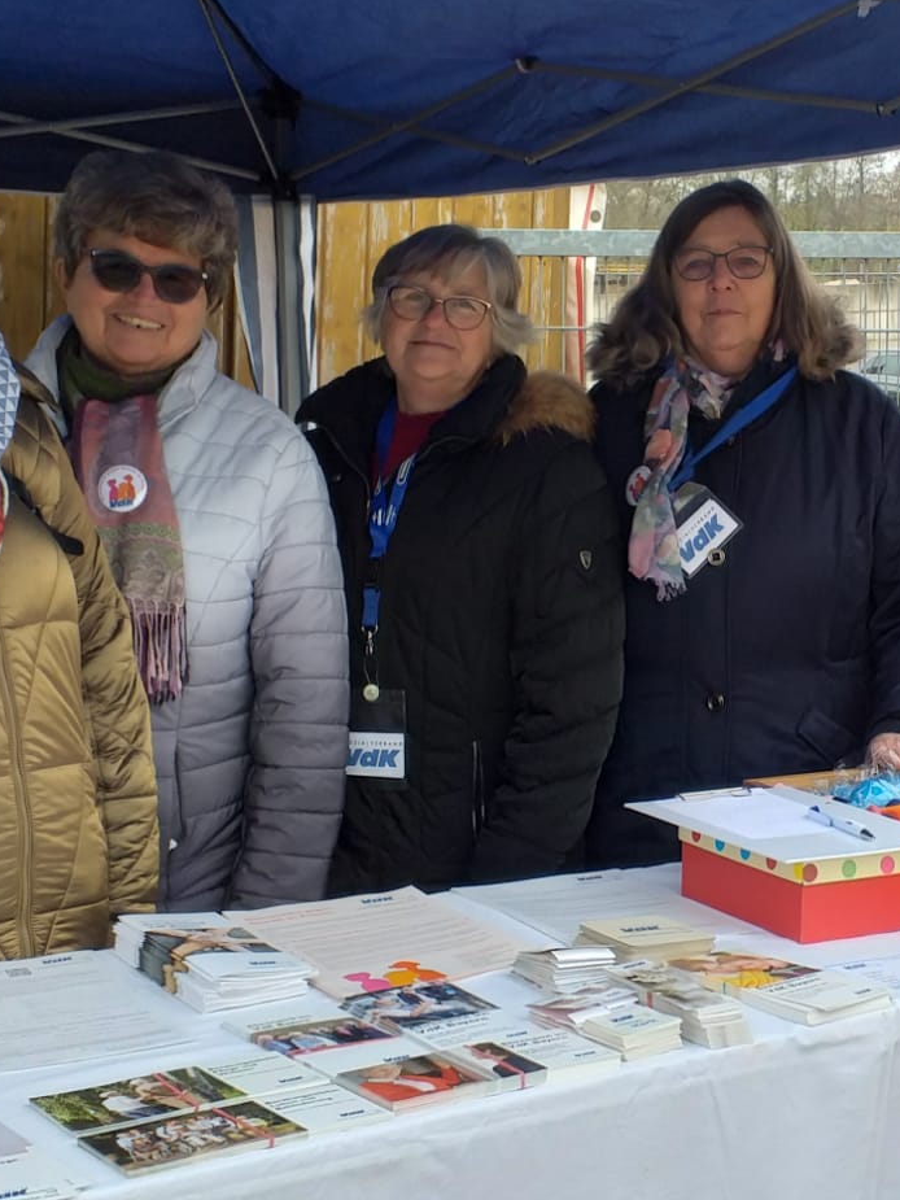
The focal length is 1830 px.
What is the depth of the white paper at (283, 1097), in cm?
168.5
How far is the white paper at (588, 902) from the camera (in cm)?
244.5
